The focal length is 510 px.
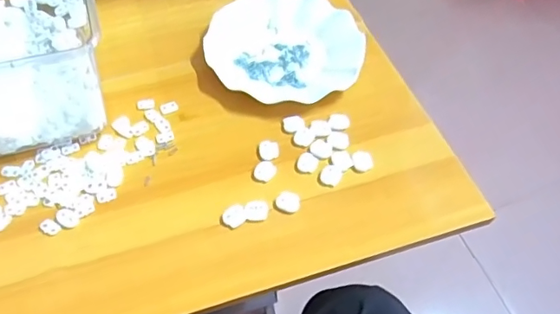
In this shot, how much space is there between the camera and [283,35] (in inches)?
24.98

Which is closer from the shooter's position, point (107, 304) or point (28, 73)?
point (107, 304)

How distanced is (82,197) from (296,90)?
0.834 ft

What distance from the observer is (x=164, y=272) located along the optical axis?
19.16 inches

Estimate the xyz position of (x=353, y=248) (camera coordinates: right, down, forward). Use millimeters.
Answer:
(72, 91, 509)

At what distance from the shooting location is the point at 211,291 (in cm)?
48.9

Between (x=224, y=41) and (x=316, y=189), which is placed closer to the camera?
(x=316, y=189)

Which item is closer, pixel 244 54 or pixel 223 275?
pixel 223 275

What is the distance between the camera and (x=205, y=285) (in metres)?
0.489

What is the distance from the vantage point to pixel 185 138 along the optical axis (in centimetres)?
54.3

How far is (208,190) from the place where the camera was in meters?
0.508

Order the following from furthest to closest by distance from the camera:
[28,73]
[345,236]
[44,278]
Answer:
1. [28,73]
2. [345,236]
3. [44,278]

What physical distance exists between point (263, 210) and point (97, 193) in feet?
0.544

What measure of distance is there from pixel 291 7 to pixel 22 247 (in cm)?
41.5

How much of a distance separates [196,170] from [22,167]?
7.11 inches

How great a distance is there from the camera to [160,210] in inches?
19.53

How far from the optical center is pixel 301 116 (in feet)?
1.838

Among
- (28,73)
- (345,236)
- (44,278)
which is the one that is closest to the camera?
(44,278)

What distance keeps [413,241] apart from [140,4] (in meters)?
0.471

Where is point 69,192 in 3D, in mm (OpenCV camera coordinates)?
(-210, 35, 491)

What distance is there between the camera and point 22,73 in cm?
56.9

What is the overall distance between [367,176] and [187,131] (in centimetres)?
19.8

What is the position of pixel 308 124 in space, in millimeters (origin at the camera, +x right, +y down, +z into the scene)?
(30, -36, 556)
